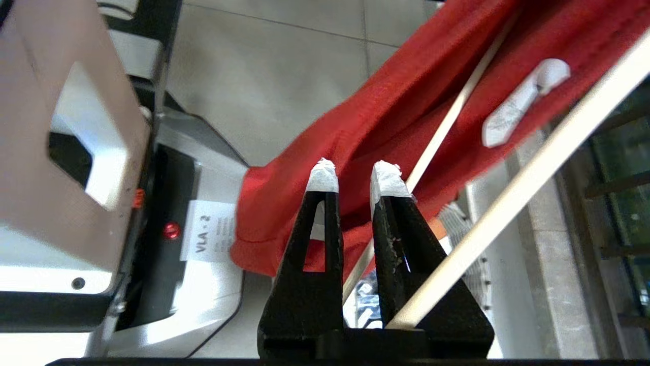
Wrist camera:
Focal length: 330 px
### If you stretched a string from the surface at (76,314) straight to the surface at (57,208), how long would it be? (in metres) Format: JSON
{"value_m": 0.154}

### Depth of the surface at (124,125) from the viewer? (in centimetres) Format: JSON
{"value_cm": 28.2}

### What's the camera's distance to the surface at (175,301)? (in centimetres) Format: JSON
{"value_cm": 48.9}

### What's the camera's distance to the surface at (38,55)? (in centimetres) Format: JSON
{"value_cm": 14.9}

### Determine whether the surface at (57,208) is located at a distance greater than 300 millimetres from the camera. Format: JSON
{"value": false}

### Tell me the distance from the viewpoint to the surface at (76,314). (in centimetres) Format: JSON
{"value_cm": 28.6}

